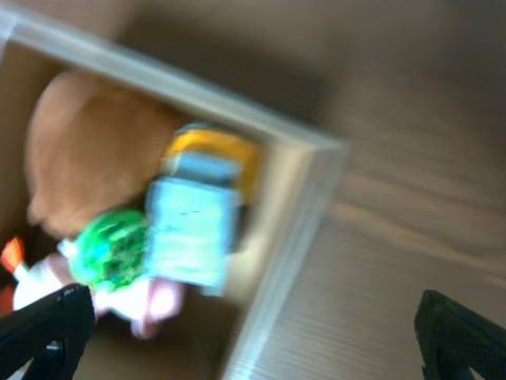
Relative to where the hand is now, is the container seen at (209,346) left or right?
Left, that's it.
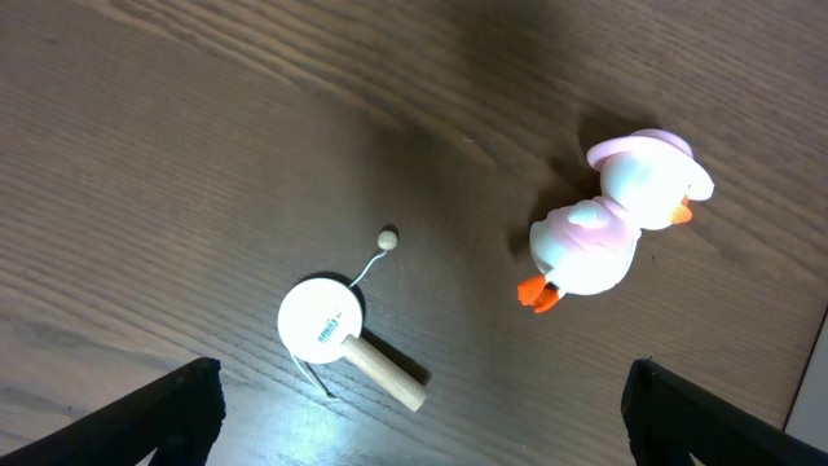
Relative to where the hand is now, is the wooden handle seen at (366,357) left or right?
Left, that's it.
